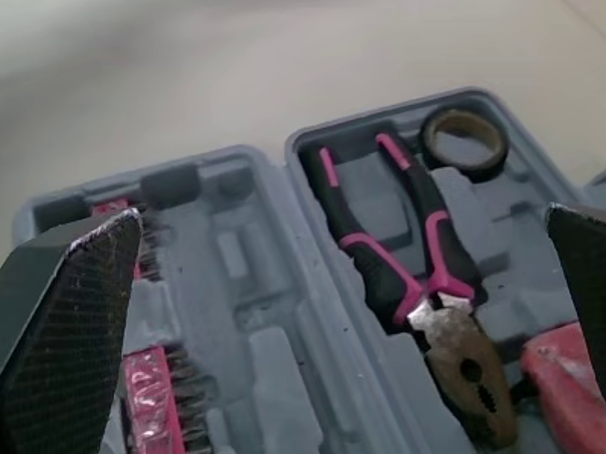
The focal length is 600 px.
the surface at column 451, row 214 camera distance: 281 millimeters
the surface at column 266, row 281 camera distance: 261 millimeters
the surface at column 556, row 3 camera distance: 397 millimeters
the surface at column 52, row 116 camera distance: 325 millimeters
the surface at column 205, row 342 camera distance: 245 millimeters
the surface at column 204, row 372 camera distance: 237 millimeters
